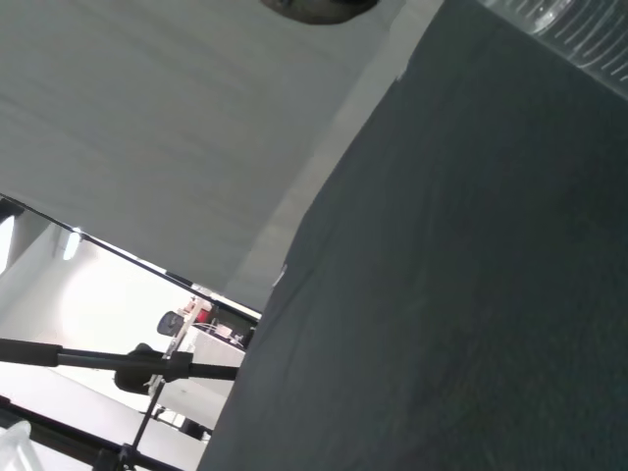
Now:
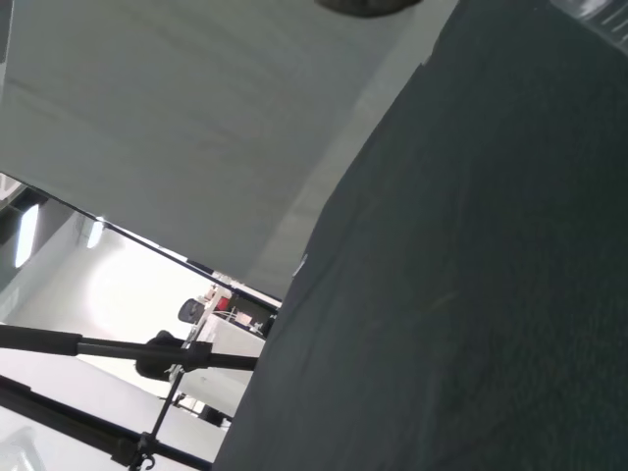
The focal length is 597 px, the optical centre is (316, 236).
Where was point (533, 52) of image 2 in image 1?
[499, 72]
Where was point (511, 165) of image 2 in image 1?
[478, 178]
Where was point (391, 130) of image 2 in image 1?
[368, 143]
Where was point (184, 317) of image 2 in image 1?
[164, 330]
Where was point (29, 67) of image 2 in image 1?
[8, 78]
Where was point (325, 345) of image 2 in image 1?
[305, 352]
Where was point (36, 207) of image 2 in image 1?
[12, 218]
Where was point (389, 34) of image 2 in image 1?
[366, 49]
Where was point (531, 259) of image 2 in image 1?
[493, 265]
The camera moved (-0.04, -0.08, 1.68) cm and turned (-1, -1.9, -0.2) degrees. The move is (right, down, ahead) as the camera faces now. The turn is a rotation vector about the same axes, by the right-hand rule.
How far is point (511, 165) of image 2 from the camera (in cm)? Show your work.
Same point in image 1: (478, 178)
Lens distortion: small
Corrected for the turn = (478, 178) rotated by (1, 1.9, 0.2) degrees = (500, 167)
Parallax in x = 500 - 511 = -11 px
Pixels from centre = 500 - 316 = 184 px
Depth = (focal length · move right - pixels from centre · move ahead) / parallax = (597 · (-0.04) - 184 · 1.68) / (-11) = (-23.88 - 309.12) / (-11) = -333 / (-11) = 30.3 cm
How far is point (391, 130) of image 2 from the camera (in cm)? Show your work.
Same point in image 1: (368, 143)
Lens distortion: small
Corrected for the turn = (368, 143) rotated by (1, 1.9, 0.2) degrees = (389, 132)
Parallax in x = 389 - 391 = -2 px, too small to triangulate
Estimated depth ≈ 74.2 cm
